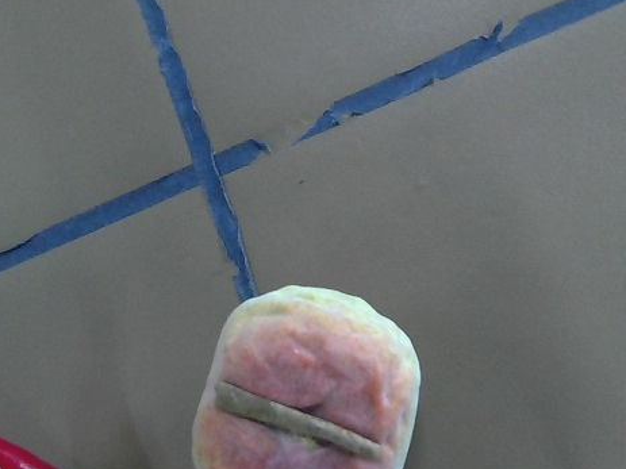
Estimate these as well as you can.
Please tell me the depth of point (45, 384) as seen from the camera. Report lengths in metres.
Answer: around 0.273 m
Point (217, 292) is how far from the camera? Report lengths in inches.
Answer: around 10.3 in
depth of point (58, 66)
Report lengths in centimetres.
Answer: around 29.7 cm
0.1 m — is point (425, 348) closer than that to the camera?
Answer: no
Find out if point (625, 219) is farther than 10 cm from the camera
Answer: yes
